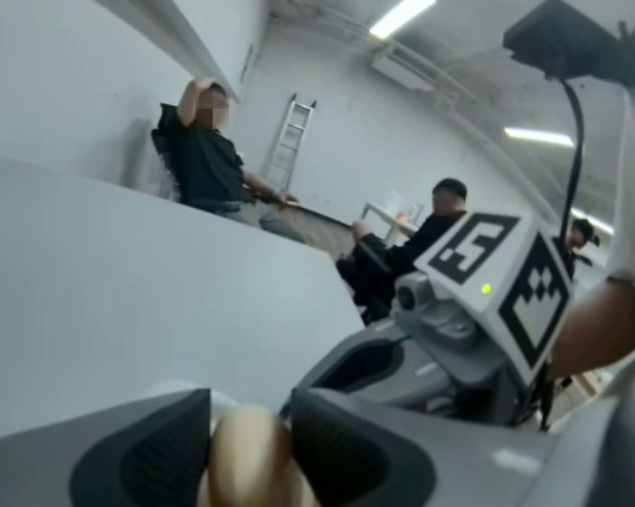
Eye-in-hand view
### How far is the surface at (152, 251) from where the picture was taken (centimetres)?
roughly 27.1 cm

### How far from the camera would you say the surface at (263, 272) is (centimetres)?
roughly 36.1 cm

### What's the as-the-crow-flies distance from the surface at (341, 61) to the surface at (152, 251) (centimetres)?
roughly 444.0 cm

### What is the depth value of the surface at (272, 107) (centimetres)?
roughly 343.7 cm

